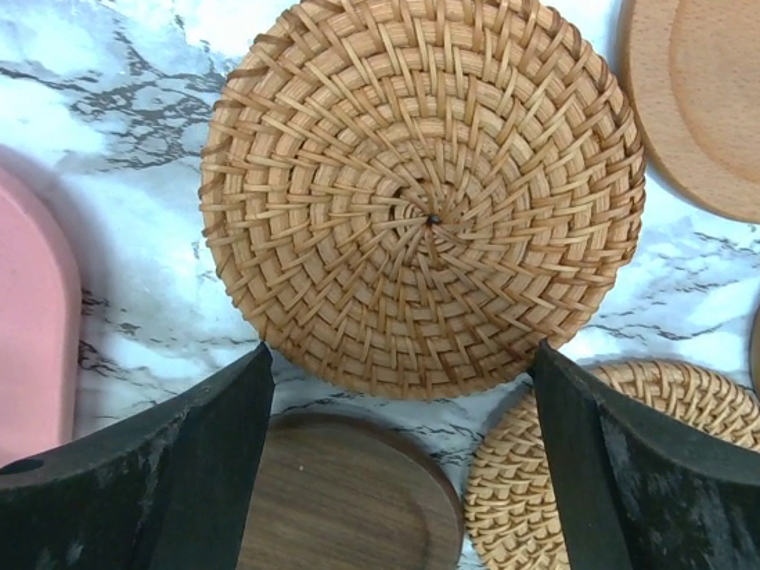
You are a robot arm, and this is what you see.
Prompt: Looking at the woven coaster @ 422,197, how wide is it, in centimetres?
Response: 10.2 centimetres

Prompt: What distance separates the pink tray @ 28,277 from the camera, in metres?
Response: 0.140 metres

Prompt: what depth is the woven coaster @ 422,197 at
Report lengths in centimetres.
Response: 13.3 centimetres

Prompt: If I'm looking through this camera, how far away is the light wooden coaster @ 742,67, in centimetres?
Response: 12.6 centimetres

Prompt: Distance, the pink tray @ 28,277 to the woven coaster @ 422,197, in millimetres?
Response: 105 millimetres

